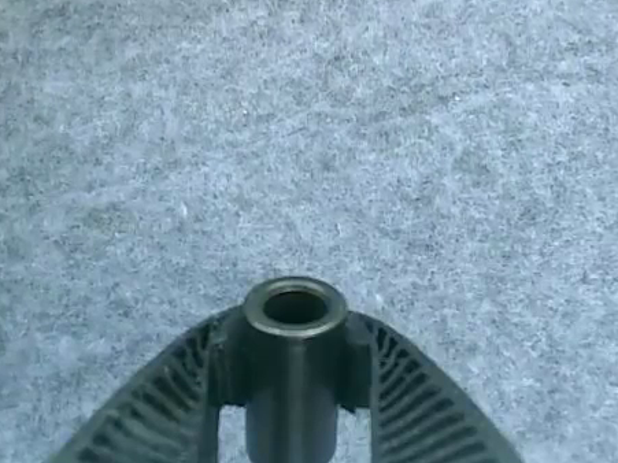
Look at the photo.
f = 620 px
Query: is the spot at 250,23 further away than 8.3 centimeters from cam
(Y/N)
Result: Y
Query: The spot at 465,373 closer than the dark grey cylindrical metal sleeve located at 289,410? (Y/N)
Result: N
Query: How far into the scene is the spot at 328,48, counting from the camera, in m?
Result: 0.194 meters
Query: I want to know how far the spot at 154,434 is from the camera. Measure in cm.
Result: 9.4 centimeters
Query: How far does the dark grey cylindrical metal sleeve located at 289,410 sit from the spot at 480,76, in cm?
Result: 12.1 centimeters
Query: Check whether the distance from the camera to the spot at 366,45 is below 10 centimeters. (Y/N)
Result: N
